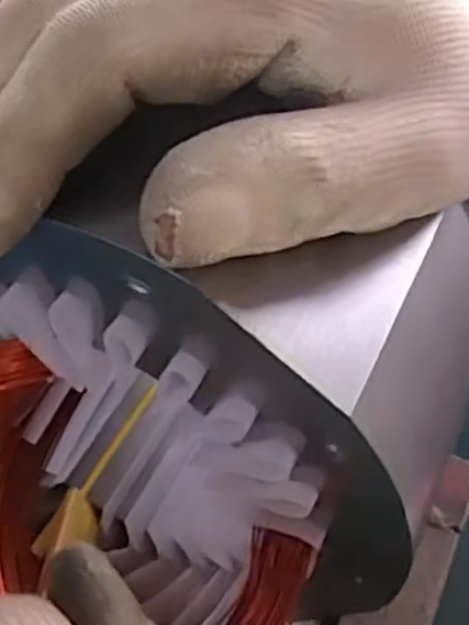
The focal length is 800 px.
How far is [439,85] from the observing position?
15.7 centimetres

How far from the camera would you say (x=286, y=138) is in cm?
14.1

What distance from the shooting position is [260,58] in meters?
0.15

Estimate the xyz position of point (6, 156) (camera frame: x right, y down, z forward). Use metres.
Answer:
(-0.040, -0.027, 0.138)

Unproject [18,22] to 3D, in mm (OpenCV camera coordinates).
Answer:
(-42, -56, 155)

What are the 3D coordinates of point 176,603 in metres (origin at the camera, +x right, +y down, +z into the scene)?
(-0.016, 0.081, 0.220)

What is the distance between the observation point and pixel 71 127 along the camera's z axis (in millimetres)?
139

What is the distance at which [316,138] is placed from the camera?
5.66 inches

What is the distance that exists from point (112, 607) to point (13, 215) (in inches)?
3.86

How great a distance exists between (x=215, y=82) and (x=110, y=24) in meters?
0.02

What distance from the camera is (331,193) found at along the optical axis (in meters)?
0.14

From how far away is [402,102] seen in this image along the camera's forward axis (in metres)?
0.15

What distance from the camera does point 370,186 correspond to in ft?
0.48

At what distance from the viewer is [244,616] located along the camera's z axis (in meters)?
0.18
